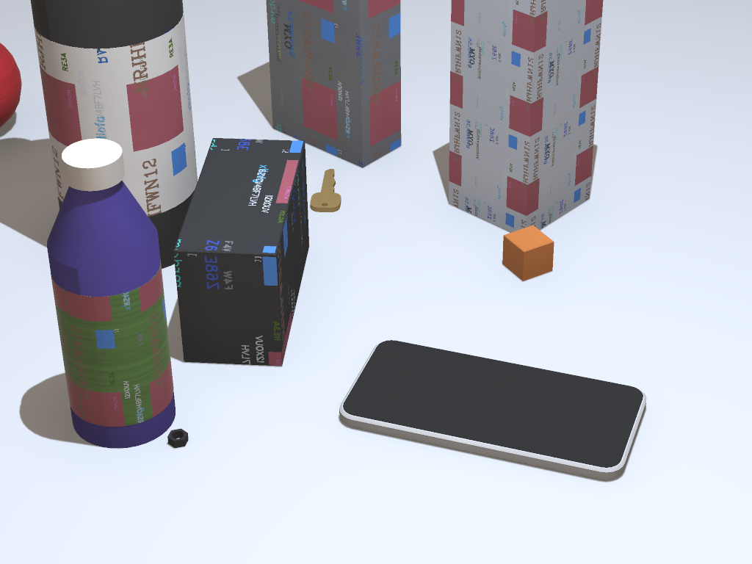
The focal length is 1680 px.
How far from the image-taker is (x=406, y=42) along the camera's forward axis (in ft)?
4.307

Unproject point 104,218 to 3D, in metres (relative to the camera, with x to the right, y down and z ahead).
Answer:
(-0.135, -0.032, 0.839)

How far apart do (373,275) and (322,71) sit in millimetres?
170

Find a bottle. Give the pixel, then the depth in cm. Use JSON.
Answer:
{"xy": [110, 303], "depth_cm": 85.5}

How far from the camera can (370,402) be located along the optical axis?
3.033 ft

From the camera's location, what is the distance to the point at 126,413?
895 mm

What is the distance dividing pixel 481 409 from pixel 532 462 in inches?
1.83

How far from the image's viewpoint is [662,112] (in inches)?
47.75

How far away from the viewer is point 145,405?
35.32 inches

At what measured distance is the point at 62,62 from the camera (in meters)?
0.973

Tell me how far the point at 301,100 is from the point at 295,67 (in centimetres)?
2.4

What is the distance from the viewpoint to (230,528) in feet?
2.800

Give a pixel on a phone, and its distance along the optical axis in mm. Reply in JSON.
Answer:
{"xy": [496, 409], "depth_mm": 918}

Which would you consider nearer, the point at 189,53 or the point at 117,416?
the point at 117,416

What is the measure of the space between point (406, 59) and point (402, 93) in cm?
5.5

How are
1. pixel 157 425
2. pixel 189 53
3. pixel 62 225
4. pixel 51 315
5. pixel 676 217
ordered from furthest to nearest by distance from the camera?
pixel 189 53, pixel 676 217, pixel 51 315, pixel 157 425, pixel 62 225

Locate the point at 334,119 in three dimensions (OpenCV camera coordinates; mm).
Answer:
(-28, -111, 1150)

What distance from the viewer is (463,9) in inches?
40.41

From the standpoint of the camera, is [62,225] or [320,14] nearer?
[62,225]
